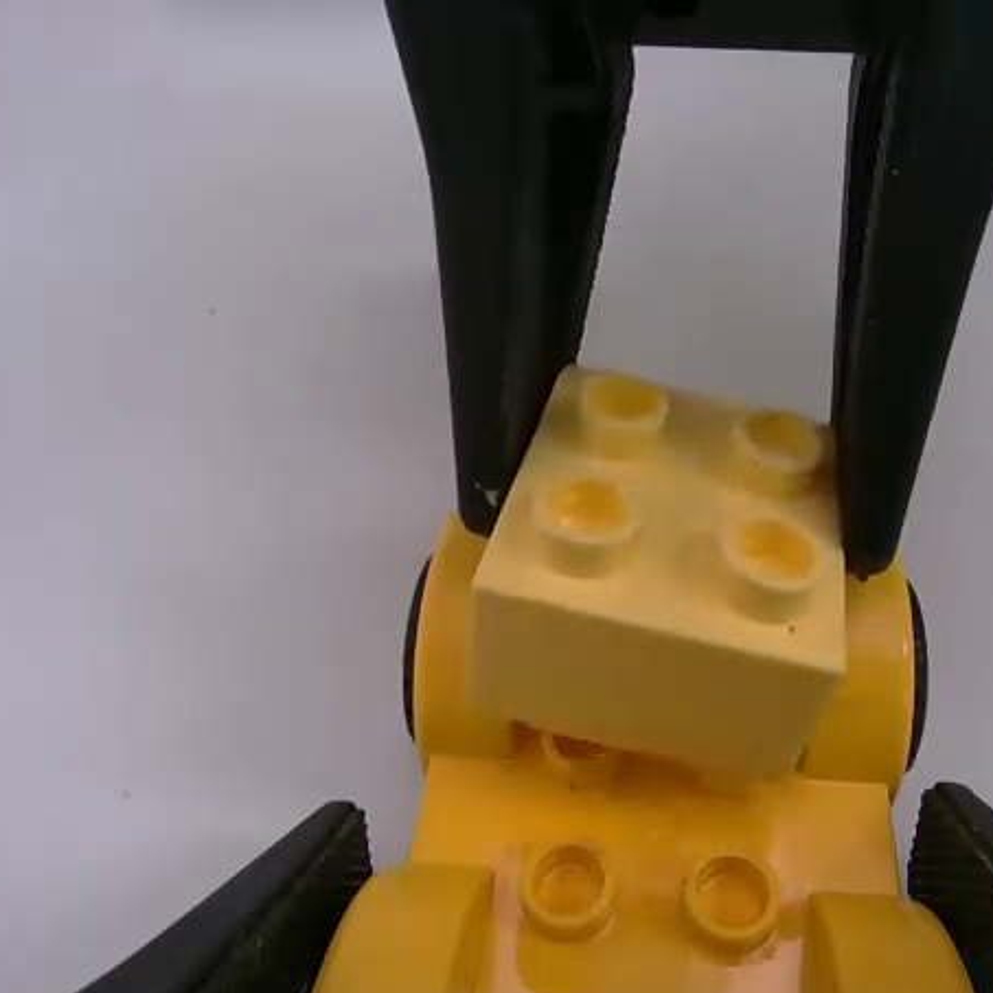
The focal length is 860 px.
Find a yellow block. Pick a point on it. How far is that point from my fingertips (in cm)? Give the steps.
Where the fingertips would meet: at (628, 845), depth ≈ 9.5 cm
Yellow block: at (660, 575), depth ≈ 7.7 cm
Forward = object depth − fingertip depth = 7.7 − 9.5 = -1.8 cm
Right of the fingertips ≈ 0.3 cm
Down from the fingertips ≈ -3.1 cm
Distance = √(forward² + right² + down²) = √((-1.8)² + 0.3² + (-3.1)²) = 3.6 cm
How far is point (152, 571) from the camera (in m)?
0.14
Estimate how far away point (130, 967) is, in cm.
6.1
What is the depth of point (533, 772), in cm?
9.5
